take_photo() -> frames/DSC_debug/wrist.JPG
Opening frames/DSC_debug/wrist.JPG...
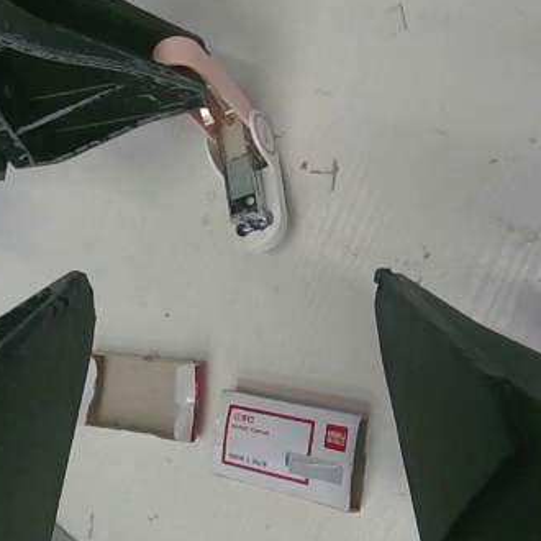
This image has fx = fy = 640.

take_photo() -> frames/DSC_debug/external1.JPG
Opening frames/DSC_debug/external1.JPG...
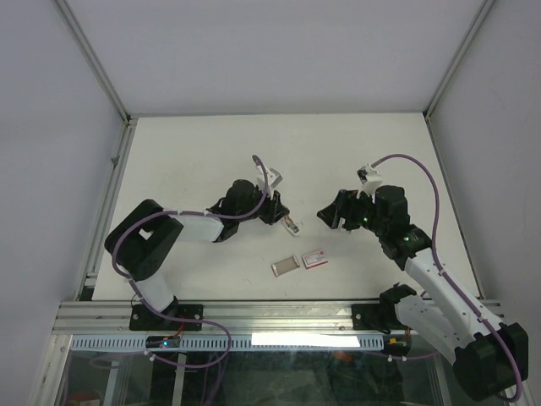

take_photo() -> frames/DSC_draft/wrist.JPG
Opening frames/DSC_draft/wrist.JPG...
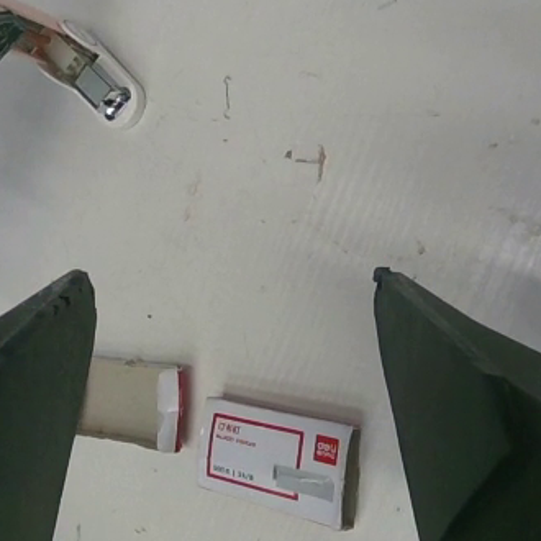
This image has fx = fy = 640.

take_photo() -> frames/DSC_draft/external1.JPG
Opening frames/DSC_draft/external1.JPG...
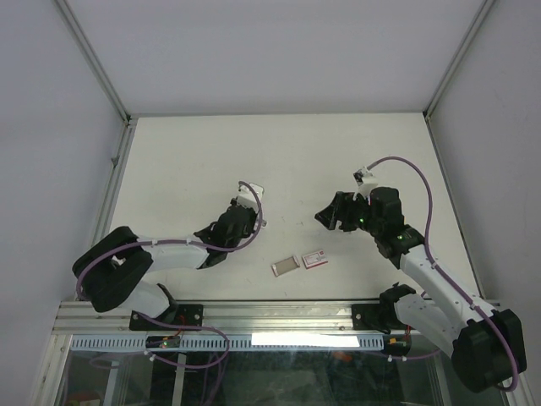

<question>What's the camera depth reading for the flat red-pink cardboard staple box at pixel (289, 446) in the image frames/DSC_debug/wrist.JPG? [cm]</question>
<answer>27.4</answer>
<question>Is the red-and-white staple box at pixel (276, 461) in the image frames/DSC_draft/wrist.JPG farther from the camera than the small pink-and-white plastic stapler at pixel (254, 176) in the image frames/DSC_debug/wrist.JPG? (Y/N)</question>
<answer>N</answer>
